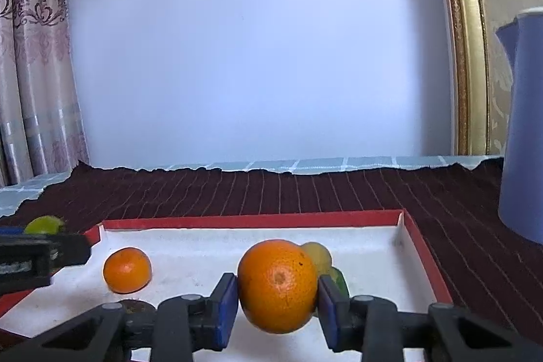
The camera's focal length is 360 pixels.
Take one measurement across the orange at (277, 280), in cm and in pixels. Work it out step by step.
Real span ≈ 3.7 cm
Endpoints: (277, 239), (277, 333)
Span in pixels = 333 − 239 = 94 px
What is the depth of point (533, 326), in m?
0.188
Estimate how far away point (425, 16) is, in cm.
72.2
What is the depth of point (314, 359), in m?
0.203
